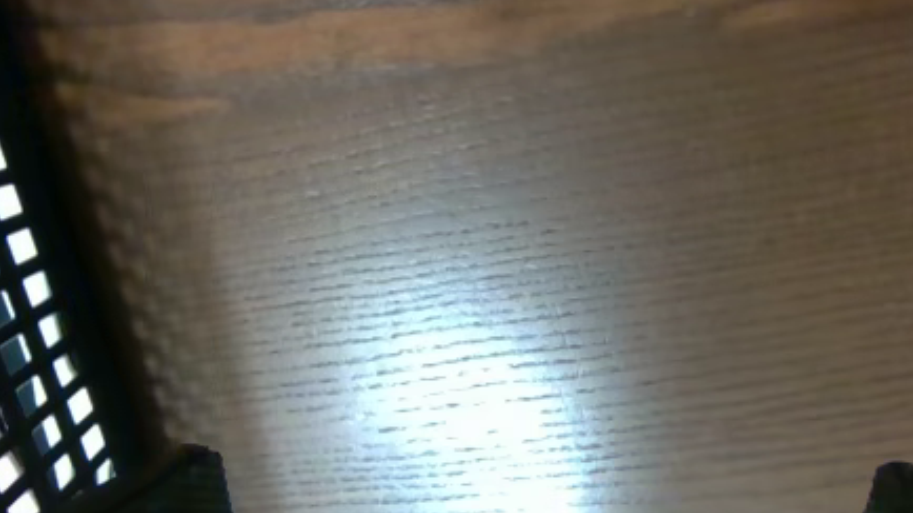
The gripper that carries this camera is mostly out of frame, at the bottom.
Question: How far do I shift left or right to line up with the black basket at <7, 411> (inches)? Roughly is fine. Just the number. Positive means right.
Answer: -5

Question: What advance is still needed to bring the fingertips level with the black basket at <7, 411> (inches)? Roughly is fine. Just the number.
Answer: 3

